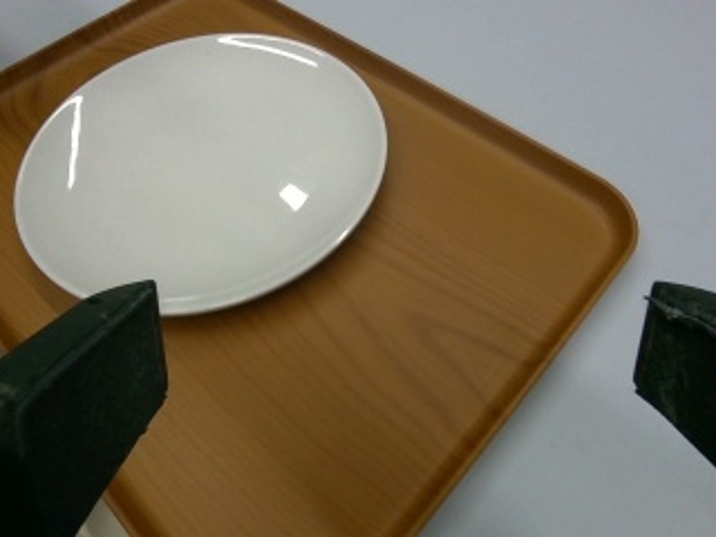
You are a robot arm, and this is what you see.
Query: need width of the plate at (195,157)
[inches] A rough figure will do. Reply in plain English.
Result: The plate at (195,157) measures 8 inches across.
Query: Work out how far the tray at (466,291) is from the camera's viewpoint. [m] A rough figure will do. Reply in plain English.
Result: The distance from the camera to the tray at (466,291) is 0.24 meters.
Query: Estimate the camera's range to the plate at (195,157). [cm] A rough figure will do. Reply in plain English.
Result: The estimated depth of the plate at (195,157) from the camera is 29 centimeters.
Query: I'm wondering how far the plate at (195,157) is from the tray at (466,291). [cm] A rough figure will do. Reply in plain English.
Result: The tray at (466,291) and the plate at (195,157) sit about 17 centimeters from each other.
